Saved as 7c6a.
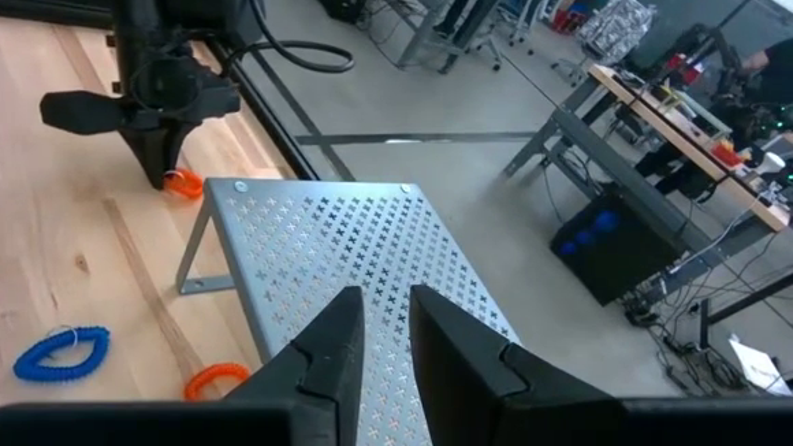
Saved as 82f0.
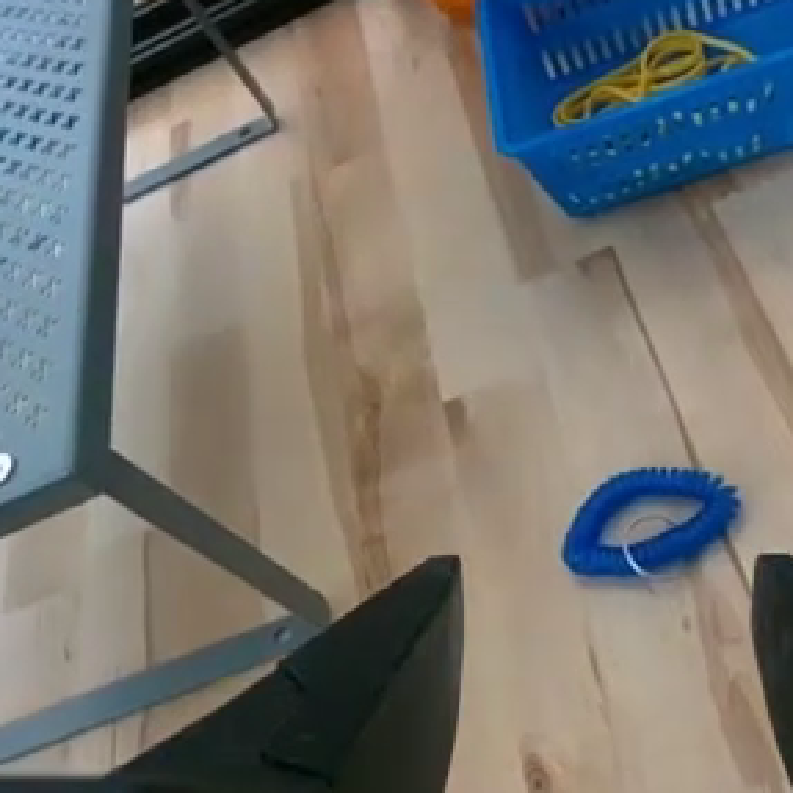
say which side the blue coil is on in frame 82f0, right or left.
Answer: right
